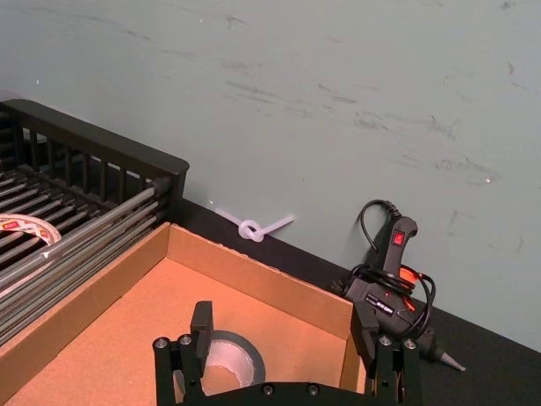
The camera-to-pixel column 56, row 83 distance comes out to 18.1 inches.
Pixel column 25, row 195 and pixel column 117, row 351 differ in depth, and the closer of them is pixel column 117, row 351.
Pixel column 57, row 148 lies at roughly 14.6 inches from the camera.
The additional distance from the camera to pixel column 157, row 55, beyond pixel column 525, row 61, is 4.8 inches.
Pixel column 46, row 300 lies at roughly 8.5 inches from the camera.
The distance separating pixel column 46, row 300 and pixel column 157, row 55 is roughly 11.2 inches.
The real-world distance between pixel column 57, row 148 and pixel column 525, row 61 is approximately 17.4 inches.
